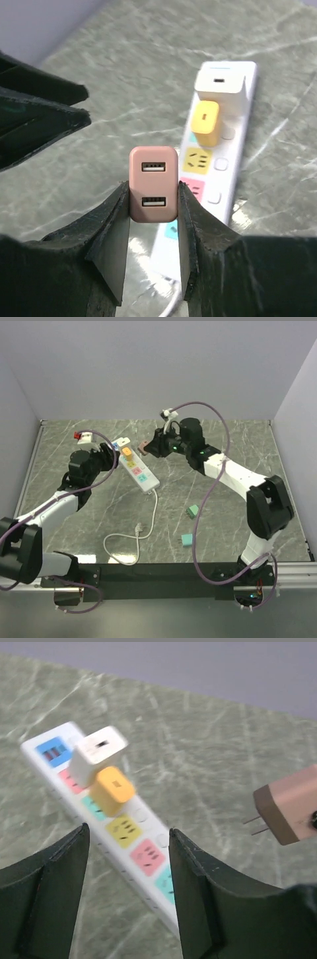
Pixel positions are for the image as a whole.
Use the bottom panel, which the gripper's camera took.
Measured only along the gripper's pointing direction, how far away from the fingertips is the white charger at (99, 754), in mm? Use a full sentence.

Only counting the approach direction, the white charger at (99, 754) is forward of the fingertip plane by 127 millimeters.

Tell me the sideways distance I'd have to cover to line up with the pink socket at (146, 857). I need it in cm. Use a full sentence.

Centering the tool tip on the pink socket at (146, 857) calls for a sideways translation of 1.4 centimeters right.

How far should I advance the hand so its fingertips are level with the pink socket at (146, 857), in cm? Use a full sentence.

Along where the gripper points, the separation between its tips and the pink socket at (146, 857) is 6.2 centimeters.

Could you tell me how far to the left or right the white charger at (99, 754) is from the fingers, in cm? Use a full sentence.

Taken left-right from the claw, the white charger at (99, 754) is located 3.7 centimeters left.

